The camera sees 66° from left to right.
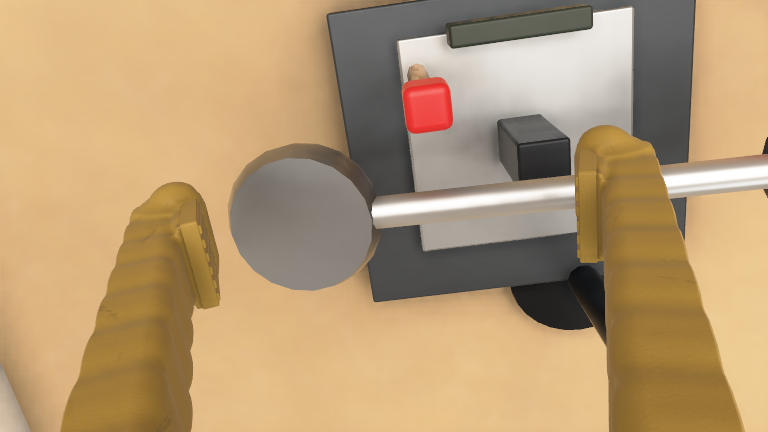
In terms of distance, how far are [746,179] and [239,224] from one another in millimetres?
229

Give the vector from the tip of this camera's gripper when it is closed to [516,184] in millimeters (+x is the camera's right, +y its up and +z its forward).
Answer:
(58, 9, 36)

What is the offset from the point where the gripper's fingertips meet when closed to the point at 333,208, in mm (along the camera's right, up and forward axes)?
(-26, -2, 39)

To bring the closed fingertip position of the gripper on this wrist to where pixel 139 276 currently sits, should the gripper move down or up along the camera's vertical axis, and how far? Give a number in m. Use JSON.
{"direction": "down", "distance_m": 0.022}

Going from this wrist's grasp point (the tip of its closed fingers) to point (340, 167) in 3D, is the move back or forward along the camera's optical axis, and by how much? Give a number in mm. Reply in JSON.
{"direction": "forward", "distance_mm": 35}

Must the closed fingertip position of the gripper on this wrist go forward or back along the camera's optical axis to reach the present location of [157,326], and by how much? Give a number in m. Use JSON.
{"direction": "back", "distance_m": 0.097}

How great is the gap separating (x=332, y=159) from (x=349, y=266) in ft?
0.17

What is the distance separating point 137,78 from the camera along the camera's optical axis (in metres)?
0.39

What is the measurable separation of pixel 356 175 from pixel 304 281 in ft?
0.20

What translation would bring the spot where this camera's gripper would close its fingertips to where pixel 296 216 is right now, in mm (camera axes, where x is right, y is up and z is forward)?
(-44, -6, 42)

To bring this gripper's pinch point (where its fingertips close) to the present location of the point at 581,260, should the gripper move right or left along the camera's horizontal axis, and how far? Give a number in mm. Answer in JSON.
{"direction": "right", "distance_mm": 64}

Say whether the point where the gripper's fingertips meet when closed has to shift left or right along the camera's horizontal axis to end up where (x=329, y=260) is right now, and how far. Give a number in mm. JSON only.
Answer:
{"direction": "left", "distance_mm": 29}

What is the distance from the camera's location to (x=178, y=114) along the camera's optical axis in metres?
0.40

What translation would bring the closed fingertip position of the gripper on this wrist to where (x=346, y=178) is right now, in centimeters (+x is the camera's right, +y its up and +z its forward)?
(-2.0, 1.2, 3.4)

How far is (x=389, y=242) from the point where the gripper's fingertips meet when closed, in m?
0.17

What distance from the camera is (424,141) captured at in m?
0.37

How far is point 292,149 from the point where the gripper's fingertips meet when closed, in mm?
63

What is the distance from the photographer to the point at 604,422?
491 millimetres

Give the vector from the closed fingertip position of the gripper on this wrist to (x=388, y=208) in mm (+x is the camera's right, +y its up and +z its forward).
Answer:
(0, -2, 40)

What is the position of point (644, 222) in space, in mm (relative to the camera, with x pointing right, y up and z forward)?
(67, -2, 152)
